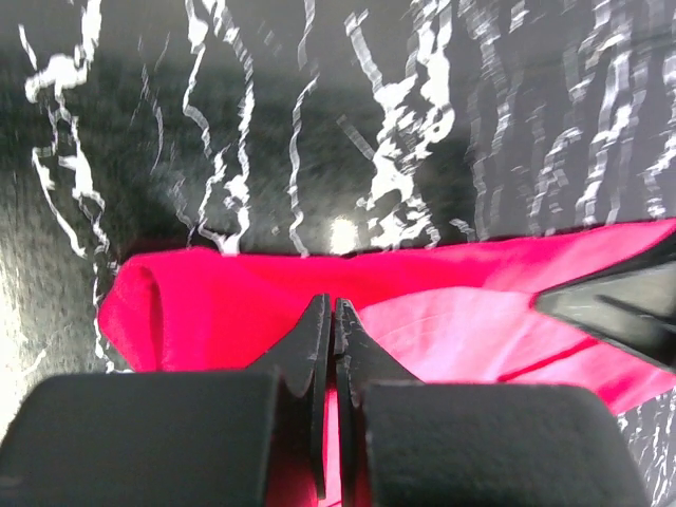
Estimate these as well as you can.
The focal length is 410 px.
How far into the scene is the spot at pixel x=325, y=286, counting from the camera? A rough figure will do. 22 centimeters
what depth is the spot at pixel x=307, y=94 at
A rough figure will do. 21 centimeters
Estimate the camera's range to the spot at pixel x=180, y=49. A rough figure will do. 18 centimeters
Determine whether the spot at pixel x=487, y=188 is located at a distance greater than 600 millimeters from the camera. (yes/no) no
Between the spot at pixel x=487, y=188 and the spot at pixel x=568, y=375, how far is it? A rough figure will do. 21 centimeters
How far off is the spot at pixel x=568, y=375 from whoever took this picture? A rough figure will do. 38 centimeters
